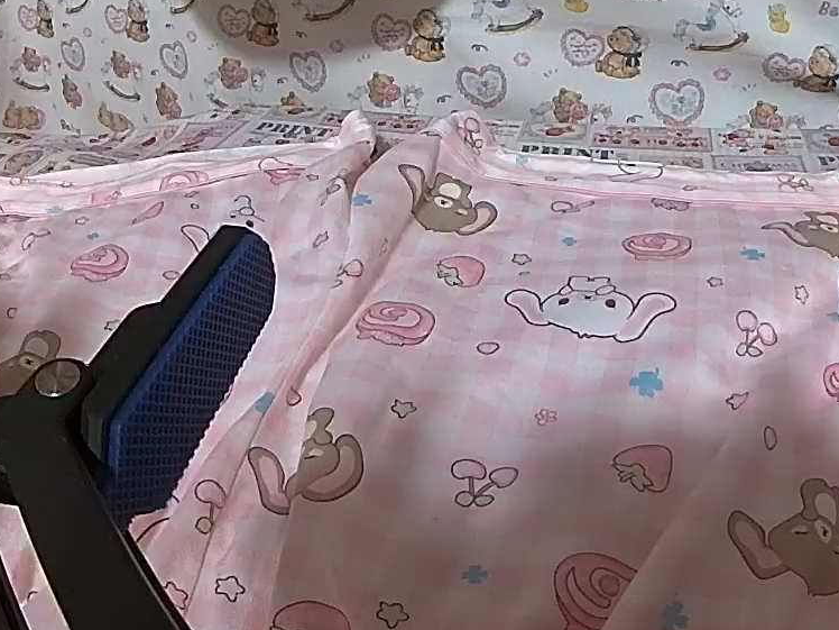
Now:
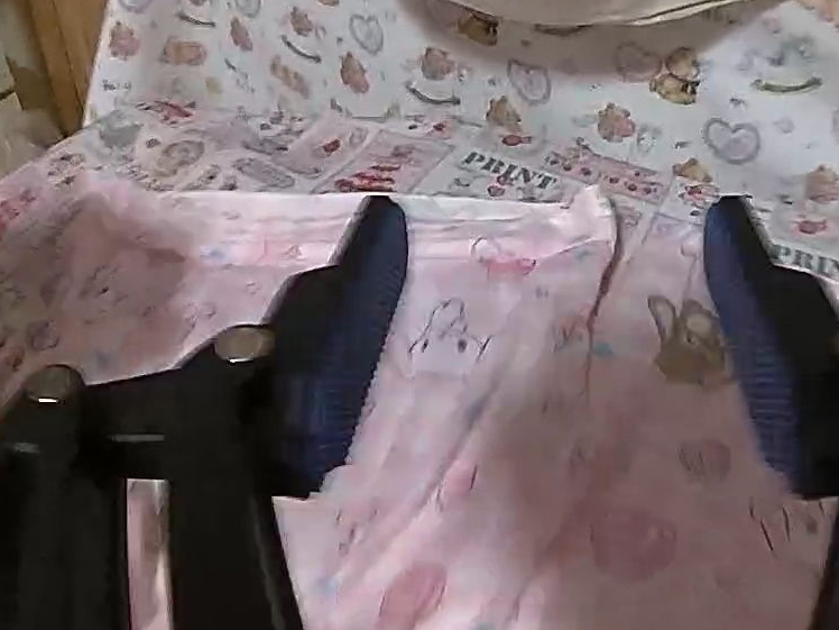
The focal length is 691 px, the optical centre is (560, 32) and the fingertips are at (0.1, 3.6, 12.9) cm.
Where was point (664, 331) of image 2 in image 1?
[416, 189]
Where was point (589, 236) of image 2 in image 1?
[352, 142]
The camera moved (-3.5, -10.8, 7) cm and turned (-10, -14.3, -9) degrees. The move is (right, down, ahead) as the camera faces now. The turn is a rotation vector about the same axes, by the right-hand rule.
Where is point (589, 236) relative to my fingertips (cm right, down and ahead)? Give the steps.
Same point in image 1: (352, 142)
Lens distortion: small
Corrected for the turn = (352, 142) rotated by (10, 14.3, 9) degrees = (527, -1)
Shift in y = -1 - 236 = -237 px
Pixels from centre = -1 - 32 = -33 px
Depth = (focal length * move down - pixels from centre * move ahead) / shift = (691 * (-10.8) - (-33) * 7) / (-237) = (-7462.8 - (-231)) / (-237) = -7231.8 / (-237) = 30.5 cm
Right of the camera ~ 1.3 cm
Down from the camera ~ 9.3 cm
Offset = (right, down, depth) - fingertips = (1.3, 9.3, 30.5) - (0.1, 3.6, 12.9) = (1.2, 5.7, 17.6) cm
Would the fingertips close on that exact spot? no
